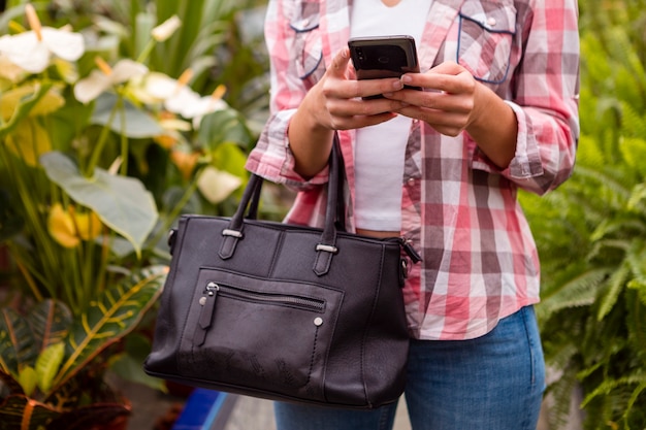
the smartphone seen at [383, 57] to the handbag seen at [284, 306] straight line:
0.34 metres
the smartphone depth value:
1.34 metres
depth at the bag front pocket seen at [258, 332]:
1.49 metres
range to pixel [555, 111]:
1.52 metres
straight-line distance pixel [310, 128] to the bag front pocket seen at [258, 332]:
0.26 metres
